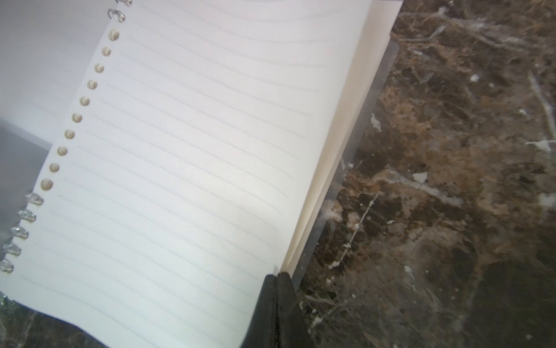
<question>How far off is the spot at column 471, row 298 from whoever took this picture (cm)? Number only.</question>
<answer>9.8</answer>
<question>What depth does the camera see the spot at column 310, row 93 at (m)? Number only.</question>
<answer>0.106</answer>
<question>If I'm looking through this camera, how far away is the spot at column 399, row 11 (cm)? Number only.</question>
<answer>11.0</answer>
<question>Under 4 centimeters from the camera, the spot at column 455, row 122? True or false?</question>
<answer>False.</answer>
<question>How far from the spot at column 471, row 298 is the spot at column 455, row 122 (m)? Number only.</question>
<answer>0.085</answer>
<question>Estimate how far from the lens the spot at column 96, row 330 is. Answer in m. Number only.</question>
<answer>0.109</answer>
